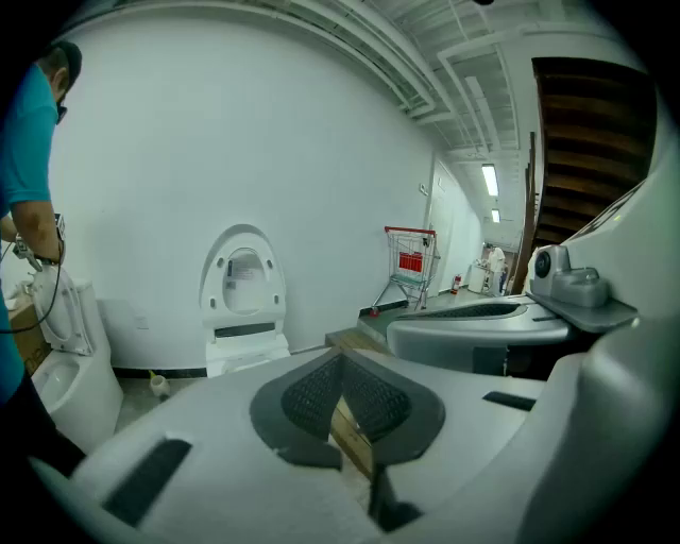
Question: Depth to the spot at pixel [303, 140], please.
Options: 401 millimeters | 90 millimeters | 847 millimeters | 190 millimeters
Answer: 847 millimeters

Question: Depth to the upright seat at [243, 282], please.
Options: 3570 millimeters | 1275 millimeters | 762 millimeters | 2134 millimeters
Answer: 762 millimeters

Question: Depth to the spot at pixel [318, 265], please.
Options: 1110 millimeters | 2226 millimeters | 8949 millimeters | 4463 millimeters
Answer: 1110 millimeters

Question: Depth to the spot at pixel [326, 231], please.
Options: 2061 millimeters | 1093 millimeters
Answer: 1093 millimeters

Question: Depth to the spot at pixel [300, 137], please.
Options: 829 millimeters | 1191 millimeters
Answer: 829 millimeters

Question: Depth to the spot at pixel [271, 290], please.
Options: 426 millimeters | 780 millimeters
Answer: 780 millimeters

